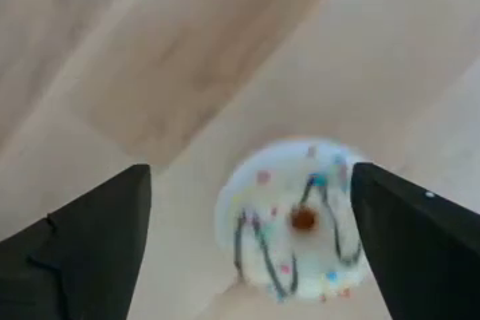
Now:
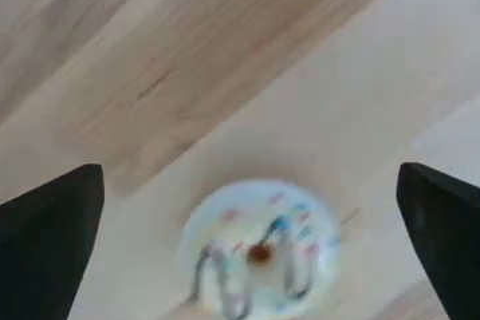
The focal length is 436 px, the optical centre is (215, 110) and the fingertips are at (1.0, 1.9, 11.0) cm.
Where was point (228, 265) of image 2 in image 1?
[268, 230]
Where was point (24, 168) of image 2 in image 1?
[63, 157]
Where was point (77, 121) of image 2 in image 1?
[102, 100]
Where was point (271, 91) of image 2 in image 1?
[289, 45]
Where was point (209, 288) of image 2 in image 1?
[252, 258]
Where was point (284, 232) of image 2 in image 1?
[325, 189]
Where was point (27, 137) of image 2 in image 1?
[57, 125]
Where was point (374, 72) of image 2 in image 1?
[398, 8]
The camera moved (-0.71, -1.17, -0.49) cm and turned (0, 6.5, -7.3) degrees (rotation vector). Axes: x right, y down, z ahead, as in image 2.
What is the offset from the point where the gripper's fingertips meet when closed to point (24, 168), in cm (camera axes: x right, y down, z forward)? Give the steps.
Same point in image 1: (63, 157)
Lens distortion: small
With the camera's turn undone = (63, 157) rotated by (0, -6.5, 7.3) degrees = (0, 135)
Parallax in y = 135 - 168 = -33 px
Pixels from centre = 135 - 110 = 25 px
Depth = (focal length * move down - pixels from centre * move ahead) / parallax = (436 * (-1.17) - 25 * (-0.49)) / (-33) = (-510.12 - (-12.25)) / (-33) = -497.87 / (-33) = 15.1 cm
Right of the camera = (x - centre x) * depth / focal length = (24 - 215) * 15.1 / 436 = -6.6 cm
Down from the camera = (y - centre y) * depth / focal length = (168 - 110) * 15.1 / 436 = 2.0 cm
Offset = (right, down, depth) - fingertips = (-6.6, 2.0, 15.1) - (1.0, 1.9, 11.0) = (-7.6, 0.1, 4.1) cm
Between the fingers? no
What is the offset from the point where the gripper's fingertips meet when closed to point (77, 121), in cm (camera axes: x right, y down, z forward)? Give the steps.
Same point in image 1: (102, 100)
Lens distortion: small
With the camera's turn undone = (102, 100) rotated by (0, -6.5, 7.3) degrees = (50, 82)
Parallax in y = 82 - 121 = -39 px
Pixels from centre = 82 - 110 = -28 px
Depth = (focal length * move down - pixels from centre * move ahead) / parallax = (436 * (-1.17) - (-28) * (-0.49)) / (-39) = (-510.12 - 13.72) / (-39) = -523.84 / (-39) = 13.4 cm
Right of the camera = (x - centre x) * depth / focal length = (77 - 215) * 13.4 / 436 = -4.2 cm
Down from the camera = (y - centre y) * depth / focal length = (121 - 110) * 13.4 / 436 = 0.3 cm
Offset = (right, down, depth) - fingertips = (-4.2, 0.3, 13.4) - (1.0, 1.9, 11.0) = (-5.2, -1.6, 2.4) cm
Between the fingers? no
